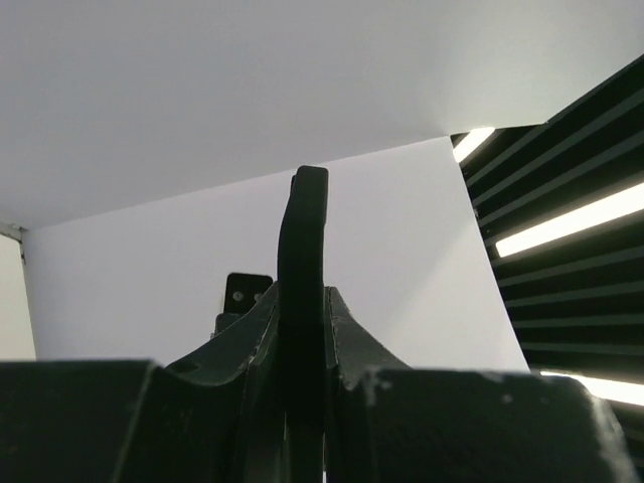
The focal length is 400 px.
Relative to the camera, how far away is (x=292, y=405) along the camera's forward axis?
101 mm

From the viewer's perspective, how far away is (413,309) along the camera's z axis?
85.3 cm

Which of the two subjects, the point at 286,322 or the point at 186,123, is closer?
the point at 286,322

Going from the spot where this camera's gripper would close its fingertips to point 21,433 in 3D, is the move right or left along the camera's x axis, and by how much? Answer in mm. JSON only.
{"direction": "left", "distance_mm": 19}

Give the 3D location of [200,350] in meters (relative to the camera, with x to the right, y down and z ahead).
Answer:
(-0.025, 0.022, 0.084)

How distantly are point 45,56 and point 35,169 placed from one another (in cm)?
24.6

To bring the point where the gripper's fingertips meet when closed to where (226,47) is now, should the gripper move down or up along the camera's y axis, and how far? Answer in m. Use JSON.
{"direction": "up", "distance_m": 0.247}

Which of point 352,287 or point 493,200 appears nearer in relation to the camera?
point 352,287

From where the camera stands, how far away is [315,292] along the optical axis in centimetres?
9.8

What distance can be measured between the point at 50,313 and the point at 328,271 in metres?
0.544

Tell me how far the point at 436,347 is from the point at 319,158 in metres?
0.476

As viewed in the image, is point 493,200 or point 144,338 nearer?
point 144,338

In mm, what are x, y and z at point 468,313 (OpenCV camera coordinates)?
(330, 150, 877)

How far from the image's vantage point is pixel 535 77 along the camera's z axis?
29.03 inches

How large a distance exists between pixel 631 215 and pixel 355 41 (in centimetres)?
180.2

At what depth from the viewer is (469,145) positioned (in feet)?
9.091

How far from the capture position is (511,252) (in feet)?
8.442

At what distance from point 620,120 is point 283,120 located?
5.731 feet

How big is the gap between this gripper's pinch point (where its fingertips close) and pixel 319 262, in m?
0.053

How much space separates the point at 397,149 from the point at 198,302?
0.559 metres

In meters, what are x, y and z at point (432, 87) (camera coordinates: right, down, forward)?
(0.193, -0.274, 0.678)

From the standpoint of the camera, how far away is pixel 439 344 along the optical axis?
846 mm

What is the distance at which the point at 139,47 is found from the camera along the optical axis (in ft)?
1.372

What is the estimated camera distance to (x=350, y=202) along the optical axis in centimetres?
88.1

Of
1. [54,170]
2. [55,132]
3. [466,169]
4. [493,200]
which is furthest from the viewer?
[466,169]

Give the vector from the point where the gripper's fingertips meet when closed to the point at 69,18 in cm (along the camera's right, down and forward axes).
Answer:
(-22.8, -22.9, 21.5)

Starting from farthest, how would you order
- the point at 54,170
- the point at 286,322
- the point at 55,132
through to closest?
the point at 54,170 > the point at 55,132 > the point at 286,322
